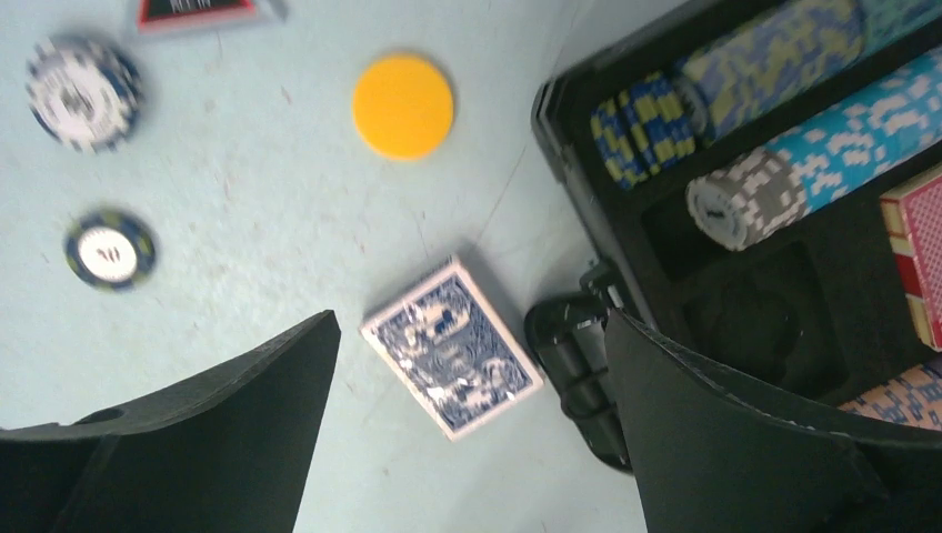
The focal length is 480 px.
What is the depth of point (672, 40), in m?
0.195
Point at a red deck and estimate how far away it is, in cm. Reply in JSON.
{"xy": [917, 250], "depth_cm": 22.6}
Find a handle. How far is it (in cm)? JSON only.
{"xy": [571, 355], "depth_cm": 26.5}
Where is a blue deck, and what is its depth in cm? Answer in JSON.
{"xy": [450, 362], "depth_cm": 26.4}
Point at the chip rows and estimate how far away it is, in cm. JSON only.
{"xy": [800, 167], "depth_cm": 20.1}
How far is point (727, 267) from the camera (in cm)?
22.8
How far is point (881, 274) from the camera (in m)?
0.237
